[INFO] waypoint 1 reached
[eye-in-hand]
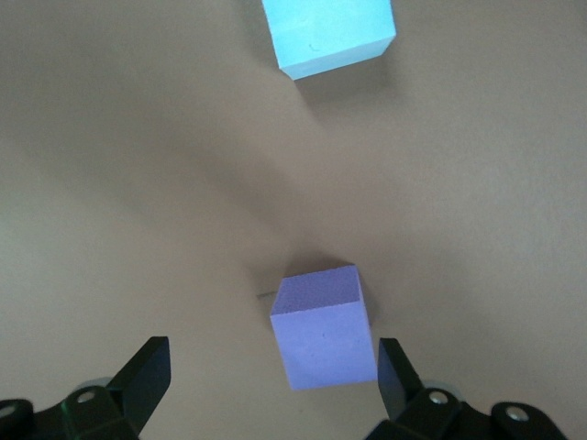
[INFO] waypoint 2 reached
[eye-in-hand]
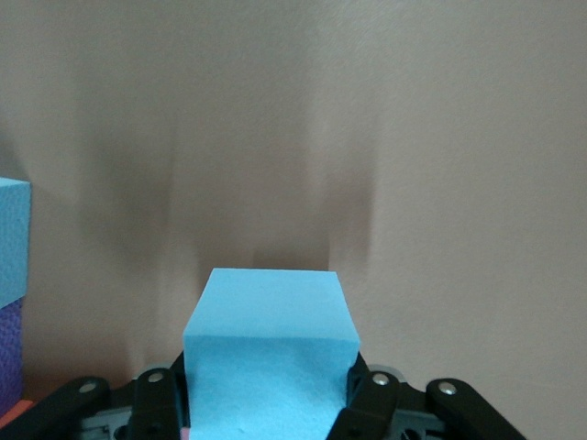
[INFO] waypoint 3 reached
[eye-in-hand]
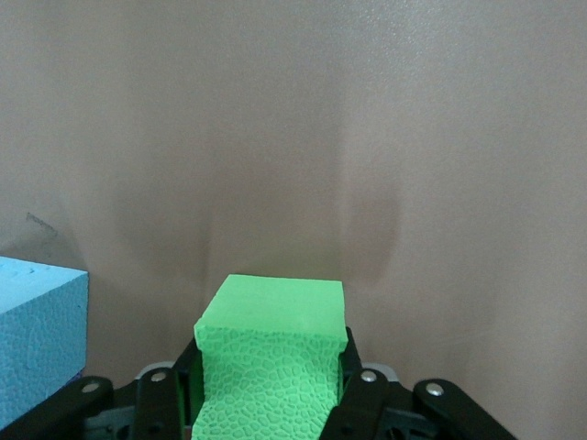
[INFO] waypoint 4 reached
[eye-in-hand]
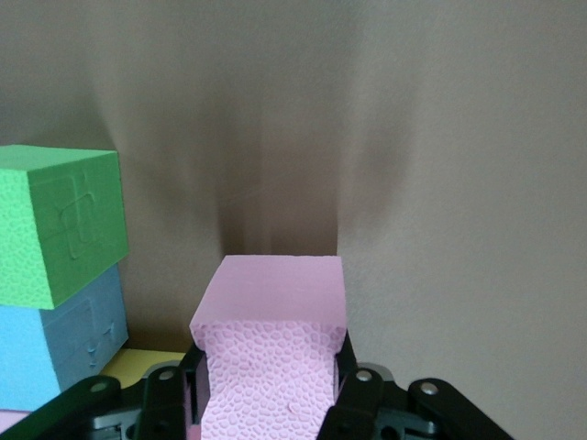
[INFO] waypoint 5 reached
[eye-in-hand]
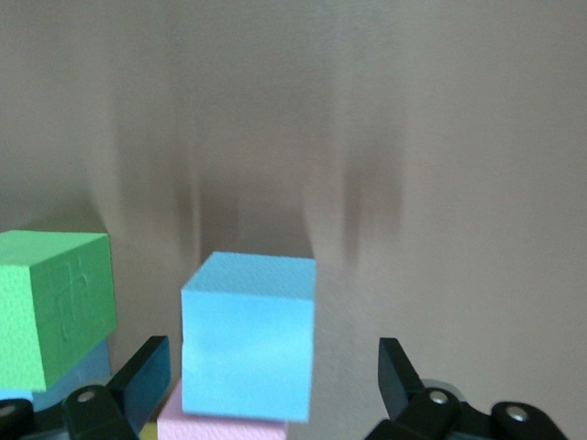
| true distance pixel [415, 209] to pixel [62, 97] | 0.206 meters |
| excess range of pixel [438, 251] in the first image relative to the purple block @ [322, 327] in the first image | 0.044 meters |
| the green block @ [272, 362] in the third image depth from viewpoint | 0.132 meters |
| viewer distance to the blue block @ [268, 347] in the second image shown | 0.114 meters |
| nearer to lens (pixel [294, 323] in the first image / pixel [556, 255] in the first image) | pixel [294, 323] in the first image |
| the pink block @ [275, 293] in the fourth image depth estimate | 0.148 meters |
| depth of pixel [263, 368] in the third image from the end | 0.132 meters |
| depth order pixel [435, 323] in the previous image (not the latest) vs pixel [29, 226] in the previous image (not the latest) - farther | pixel [435, 323] in the previous image (not the latest) |
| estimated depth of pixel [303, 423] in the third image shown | 0.133 meters |
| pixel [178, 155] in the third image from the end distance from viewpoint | 0.183 meters |
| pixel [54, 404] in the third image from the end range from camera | 0.099 meters |
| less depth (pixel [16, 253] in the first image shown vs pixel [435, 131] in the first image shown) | pixel [435, 131] in the first image shown |
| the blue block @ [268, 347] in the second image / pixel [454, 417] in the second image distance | 0.056 meters |
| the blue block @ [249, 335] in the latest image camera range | 0.148 meters |
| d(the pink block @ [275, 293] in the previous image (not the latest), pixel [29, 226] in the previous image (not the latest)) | 0.102 meters |
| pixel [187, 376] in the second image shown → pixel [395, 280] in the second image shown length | 0.115 meters |
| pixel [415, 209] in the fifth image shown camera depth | 0.201 meters |
